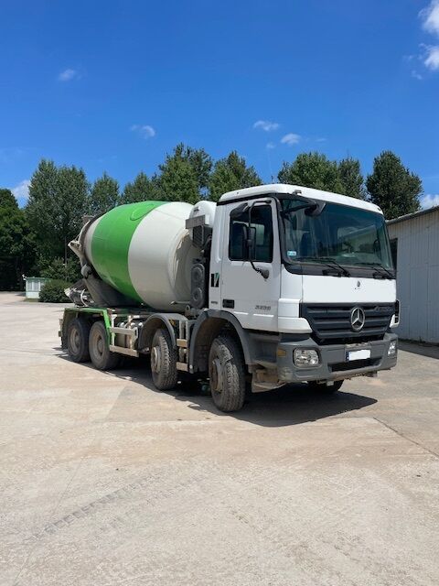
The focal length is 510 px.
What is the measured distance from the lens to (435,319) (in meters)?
14.4

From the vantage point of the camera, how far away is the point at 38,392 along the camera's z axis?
8.41m

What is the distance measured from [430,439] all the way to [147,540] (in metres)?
3.77

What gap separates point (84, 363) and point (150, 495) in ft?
24.7

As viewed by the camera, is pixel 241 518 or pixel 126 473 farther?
pixel 126 473

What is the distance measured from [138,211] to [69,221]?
38.7m

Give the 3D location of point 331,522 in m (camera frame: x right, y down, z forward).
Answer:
(0.83, 1.69, 3.80)

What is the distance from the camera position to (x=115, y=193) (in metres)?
47.8

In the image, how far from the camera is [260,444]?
5609mm

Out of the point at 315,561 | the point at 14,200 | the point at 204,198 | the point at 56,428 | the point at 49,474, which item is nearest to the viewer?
the point at 315,561

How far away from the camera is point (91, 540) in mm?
3531

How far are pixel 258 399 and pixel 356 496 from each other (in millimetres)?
3653

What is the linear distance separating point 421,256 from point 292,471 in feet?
39.4

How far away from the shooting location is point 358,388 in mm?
8859

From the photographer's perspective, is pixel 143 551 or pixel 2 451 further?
pixel 2 451

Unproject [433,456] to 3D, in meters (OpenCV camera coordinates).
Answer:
(2.20, 1.68, 5.30)

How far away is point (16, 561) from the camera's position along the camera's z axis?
3248 millimetres

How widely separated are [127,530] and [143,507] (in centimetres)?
37

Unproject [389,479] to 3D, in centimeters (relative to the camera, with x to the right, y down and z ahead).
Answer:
(153, 168, 464)

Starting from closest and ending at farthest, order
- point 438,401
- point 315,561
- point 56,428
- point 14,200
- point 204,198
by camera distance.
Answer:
point 315,561 → point 56,428 → point 438,401 → point 204,198 → point 14,200

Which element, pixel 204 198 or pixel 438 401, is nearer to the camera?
pixel 438 401

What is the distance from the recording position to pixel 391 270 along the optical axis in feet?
23.2

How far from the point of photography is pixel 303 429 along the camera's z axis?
6.23m
